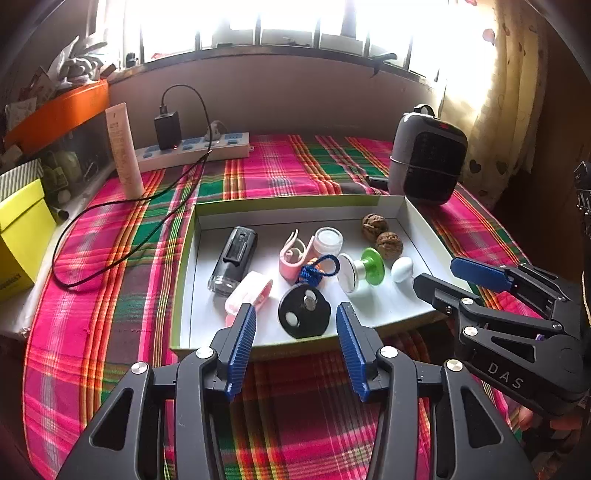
[INFO] depth to the spot at pixel <407, 111>: 20 in.
[INFO] range the black disc at <303, 312> to the upright tube at <123, 148>: 12 in.
[INFO] Euclidean distance the shallow white box lid at <296, 207> to the power strip at <191, 150>: 10 in.
[INFO] the black case at <233, 259> depth estimate: 7 in.
[INFO] viewer distance to the small jar at <329, 239>: 8 in.
[INFO] range delta the power strip at <191, 150> minus the grey fan heater at <429, 155>: 4 in.
